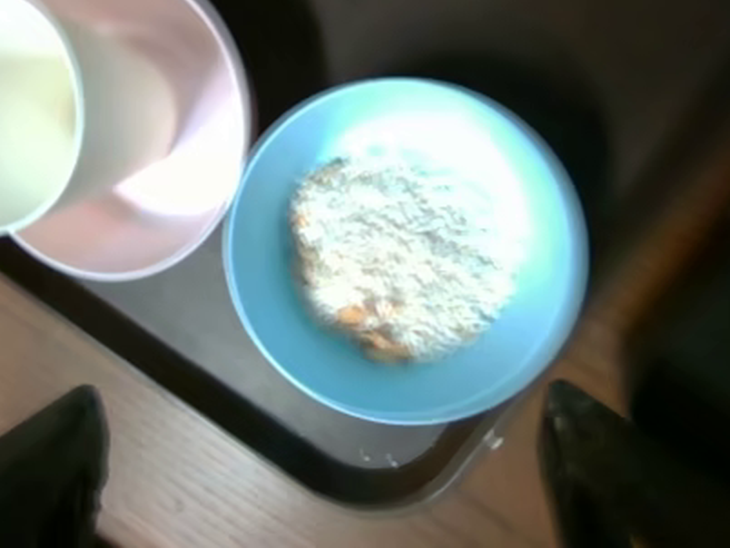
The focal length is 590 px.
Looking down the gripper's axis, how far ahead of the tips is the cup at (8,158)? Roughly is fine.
5 inches
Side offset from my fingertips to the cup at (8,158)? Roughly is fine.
4 inches left
